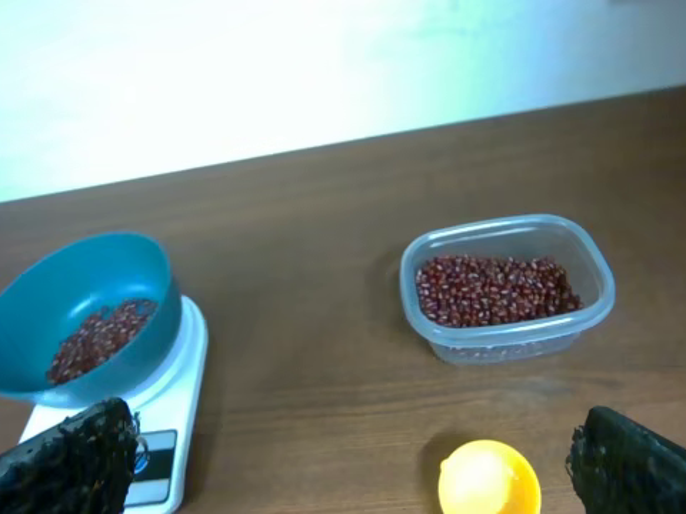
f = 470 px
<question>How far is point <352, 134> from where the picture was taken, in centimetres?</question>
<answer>About 67.4cm from the camera.</answer>
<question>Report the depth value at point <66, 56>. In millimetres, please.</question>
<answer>Roughly 587mm.</answer>
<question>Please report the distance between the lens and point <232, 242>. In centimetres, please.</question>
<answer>Around 57.4cm.</answer>
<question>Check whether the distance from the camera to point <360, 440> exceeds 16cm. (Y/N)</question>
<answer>Y</answer>
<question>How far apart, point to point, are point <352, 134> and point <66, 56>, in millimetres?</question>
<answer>The distance is about 377mm.</answer>
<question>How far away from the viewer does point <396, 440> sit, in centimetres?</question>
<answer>I'd estimate 37.0cm.</answer>
